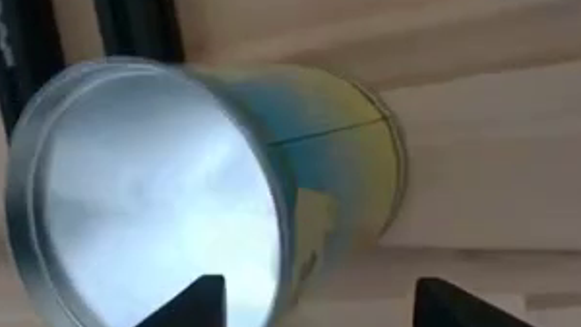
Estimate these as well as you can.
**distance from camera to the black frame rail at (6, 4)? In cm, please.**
Around 23.1 cm

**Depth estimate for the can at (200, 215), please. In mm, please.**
Around 119 mm

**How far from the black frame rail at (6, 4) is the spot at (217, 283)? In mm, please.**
Around 179 mm

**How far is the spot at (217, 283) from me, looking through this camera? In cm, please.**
Around 10.0 cm

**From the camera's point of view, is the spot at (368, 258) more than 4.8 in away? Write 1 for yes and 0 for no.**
1

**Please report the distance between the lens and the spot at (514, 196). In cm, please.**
Around 18.9 cm

